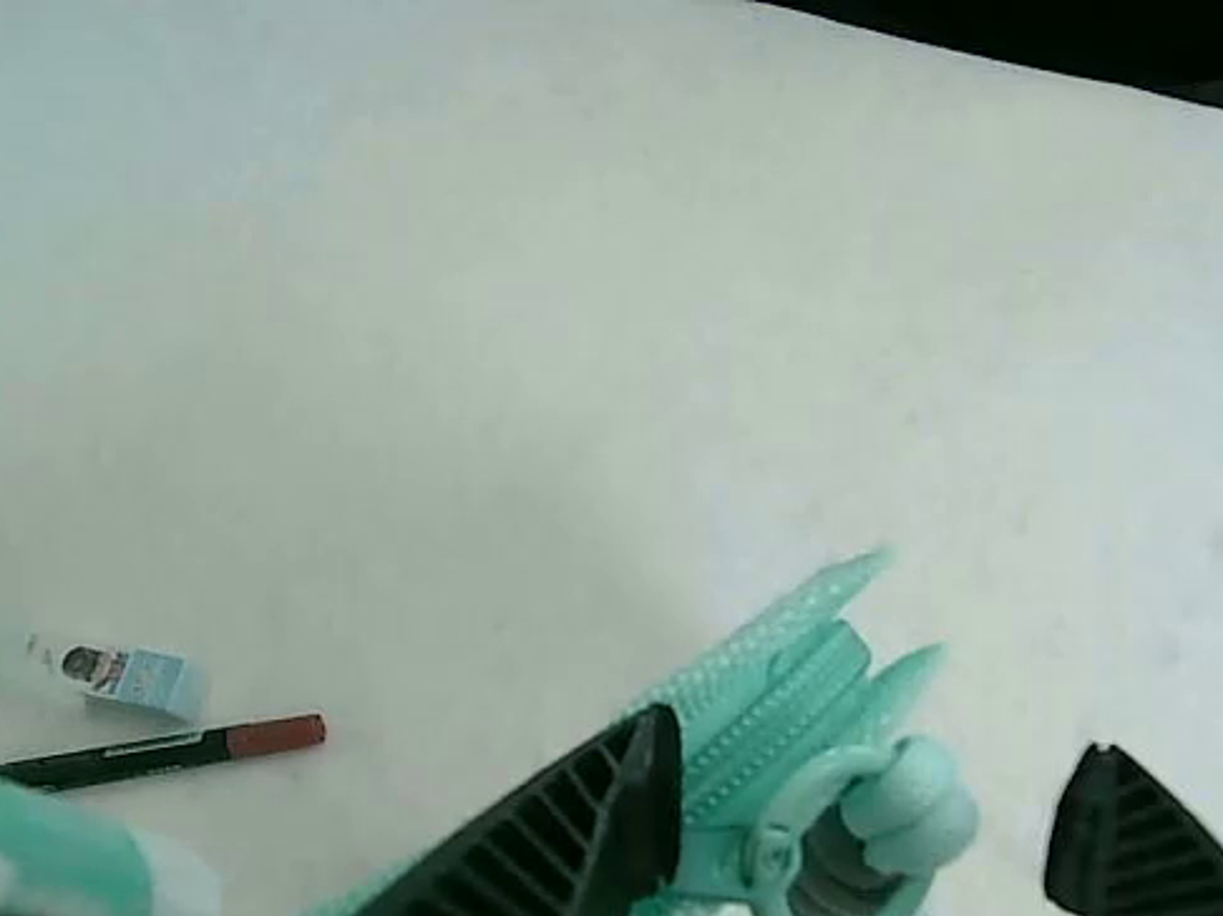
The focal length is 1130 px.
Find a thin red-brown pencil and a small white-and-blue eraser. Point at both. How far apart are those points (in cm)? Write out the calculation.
Thin red-brown pencil: pixel (164, 746), depth ~ 30.7 cm
Small white-and-blue eraser: pixel (117, 675), depth ~ 31.0 cm
Offset in the image plane ~ 2.4 cm
Depth offset = 31.0 - 30.7 = 0.3 cm
Distance = sqrt(offset in the image plane**2 + depth offset**2) = sqrt(2.4**2 + 0.3**2) = 2.4 cm
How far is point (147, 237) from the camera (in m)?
0.327
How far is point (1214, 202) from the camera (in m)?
0.318
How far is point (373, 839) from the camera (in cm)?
30.4
